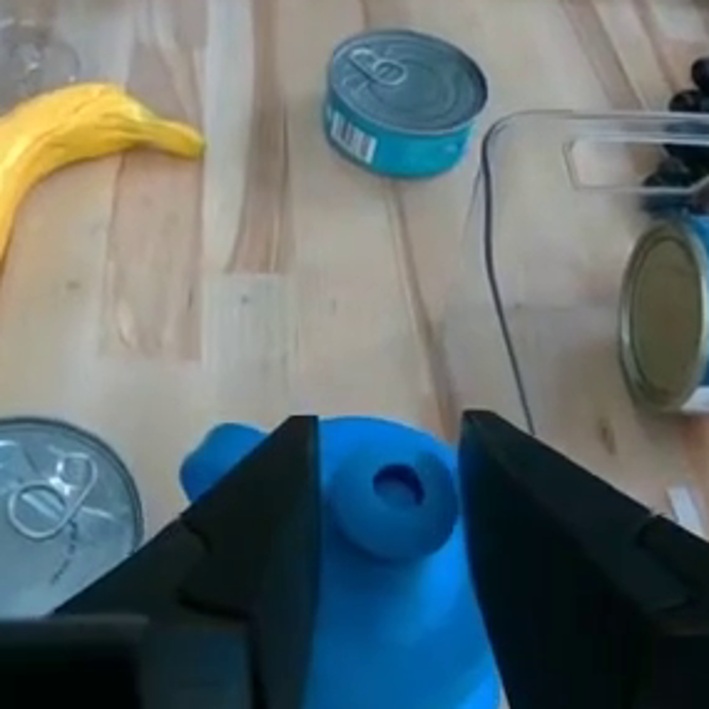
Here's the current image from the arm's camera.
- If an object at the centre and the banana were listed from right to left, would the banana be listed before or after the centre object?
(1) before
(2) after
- 2
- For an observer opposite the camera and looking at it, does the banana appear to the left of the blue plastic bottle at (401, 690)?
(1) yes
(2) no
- 2
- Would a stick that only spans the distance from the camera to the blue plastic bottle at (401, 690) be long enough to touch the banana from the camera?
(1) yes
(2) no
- 2
